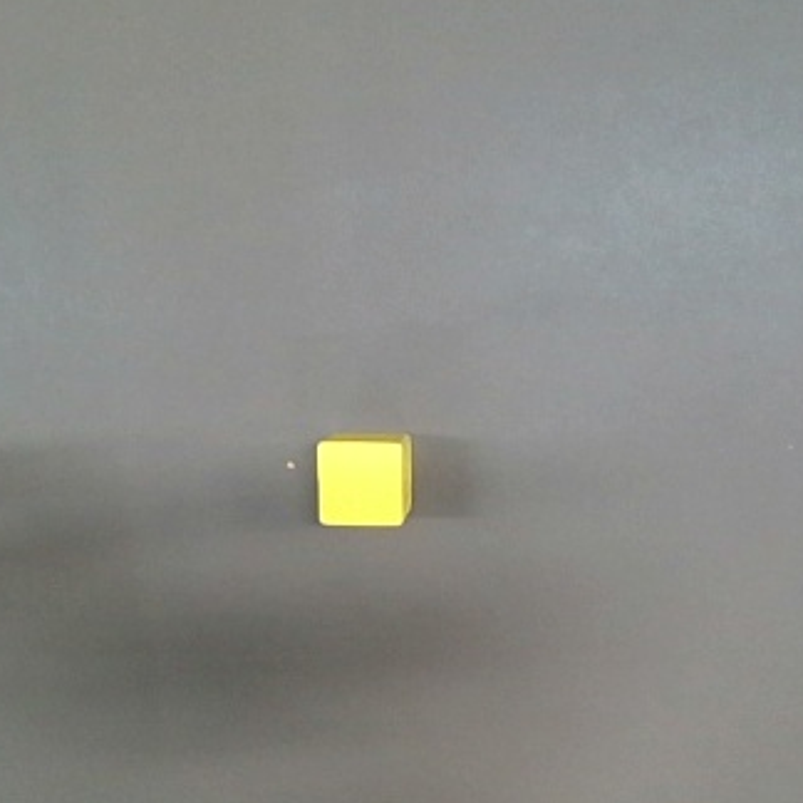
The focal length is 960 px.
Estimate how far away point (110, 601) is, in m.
0.620
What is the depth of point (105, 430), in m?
0.599
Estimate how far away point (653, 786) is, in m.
0.632
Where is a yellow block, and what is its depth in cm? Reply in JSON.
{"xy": [365, 482], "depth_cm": 55.0}
